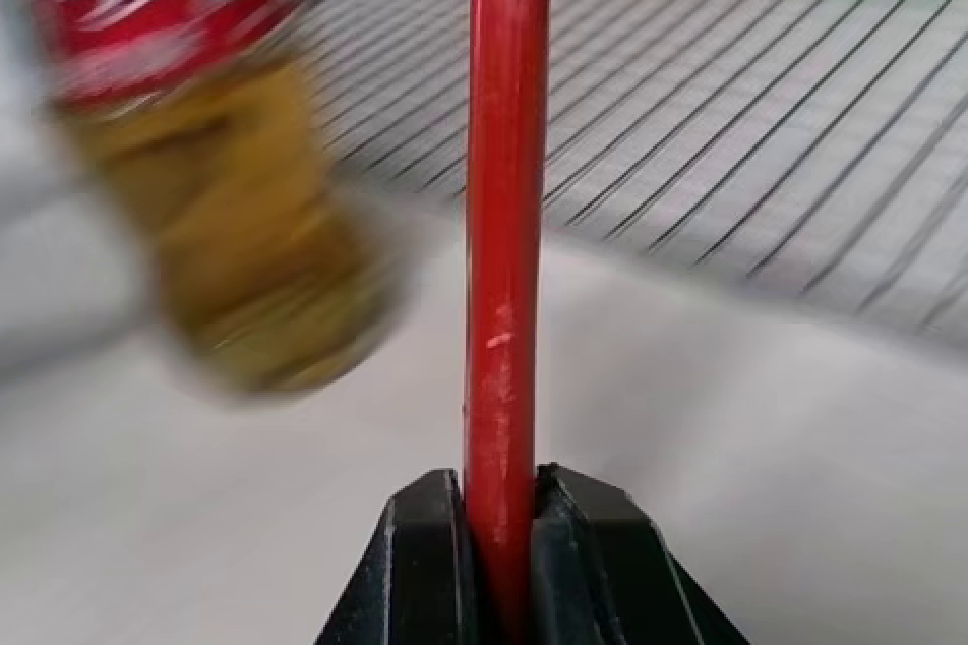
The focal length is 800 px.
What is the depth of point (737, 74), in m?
0.24
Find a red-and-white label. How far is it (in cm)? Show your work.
Pixel: (139, 9)
Endpoints: (39, 18), (283, 18)
Apparent size = 283 - 39 = 244 px
True size ≈ 4.4 cm
Depth = focal length × true size / apparent size = 800 × 4.4 / 244 = 14.4 cm
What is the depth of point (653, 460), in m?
0.15
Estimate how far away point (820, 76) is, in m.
0.23
